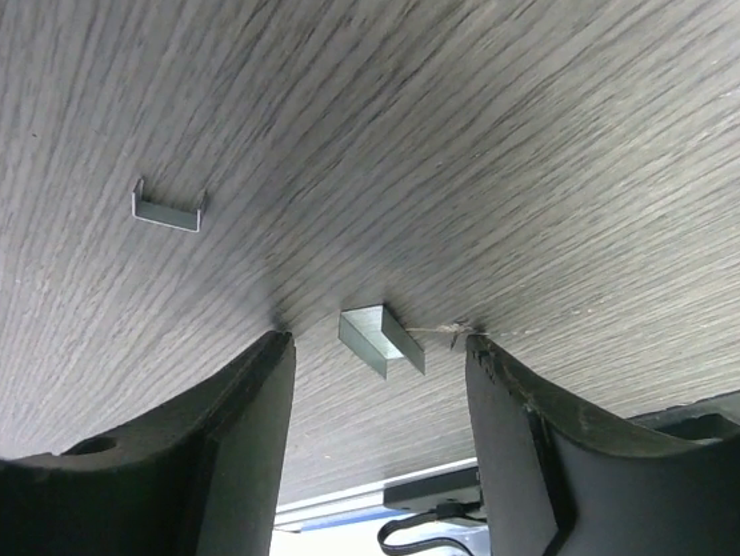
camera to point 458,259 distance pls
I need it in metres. 0.116 m.
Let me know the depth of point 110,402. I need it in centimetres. 21.2 cm.
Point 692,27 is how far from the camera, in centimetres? Roughly 6.8 cm from the viewpoint.
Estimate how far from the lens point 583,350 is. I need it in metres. It's 0.150 m away.
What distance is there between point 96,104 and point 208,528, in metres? I'd say 0.068 m.
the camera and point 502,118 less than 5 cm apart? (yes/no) No
